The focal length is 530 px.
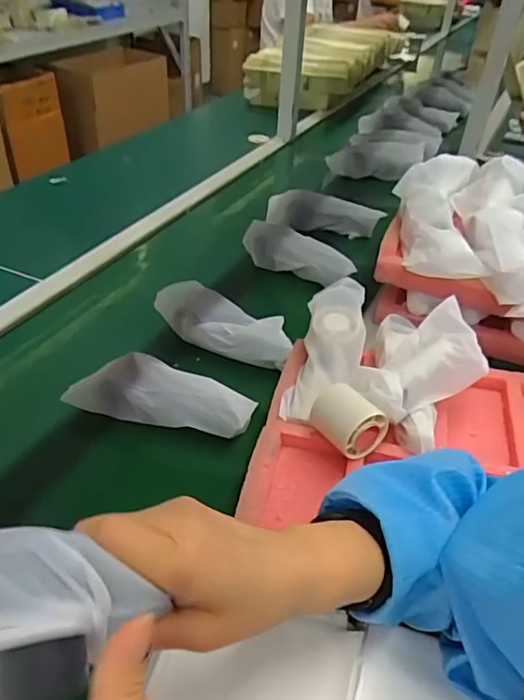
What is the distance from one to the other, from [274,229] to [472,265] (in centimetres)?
31.0

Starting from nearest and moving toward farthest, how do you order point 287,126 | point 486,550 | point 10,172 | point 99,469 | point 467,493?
point 486,550, point 467,493, point 99,469, point 287,126, point 10,172

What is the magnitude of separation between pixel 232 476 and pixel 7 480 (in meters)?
0.234

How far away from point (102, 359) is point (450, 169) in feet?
1.960

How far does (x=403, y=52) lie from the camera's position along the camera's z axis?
2004 millimetres

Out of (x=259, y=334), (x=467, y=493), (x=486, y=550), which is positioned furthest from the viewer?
(x=259, y=334)

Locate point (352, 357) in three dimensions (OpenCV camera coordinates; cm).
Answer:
(9.6, 1.1, 56.4)

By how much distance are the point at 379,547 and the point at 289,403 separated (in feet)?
0.828

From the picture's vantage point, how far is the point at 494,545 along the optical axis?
0.929ft

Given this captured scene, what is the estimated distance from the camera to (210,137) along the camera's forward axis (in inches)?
53.29

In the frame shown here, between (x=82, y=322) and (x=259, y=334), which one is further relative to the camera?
(x=82, y=322)

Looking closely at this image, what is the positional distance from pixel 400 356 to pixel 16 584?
18.13 inches

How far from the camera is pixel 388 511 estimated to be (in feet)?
1.091

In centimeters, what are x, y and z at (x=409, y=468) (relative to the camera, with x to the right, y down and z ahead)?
(10.4, 8.4, 36.4)

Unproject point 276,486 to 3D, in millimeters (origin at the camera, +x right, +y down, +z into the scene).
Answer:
(14, 131, 487)

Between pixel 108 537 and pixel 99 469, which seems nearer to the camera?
pixel 108 537

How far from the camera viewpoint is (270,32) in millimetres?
2216

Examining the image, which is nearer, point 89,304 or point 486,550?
point 486,550

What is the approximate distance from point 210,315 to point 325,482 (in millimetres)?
261

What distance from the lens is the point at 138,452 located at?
57.0 centimetres

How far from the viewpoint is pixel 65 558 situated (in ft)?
0.597

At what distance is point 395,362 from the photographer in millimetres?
549

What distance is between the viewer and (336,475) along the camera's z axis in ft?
1.667
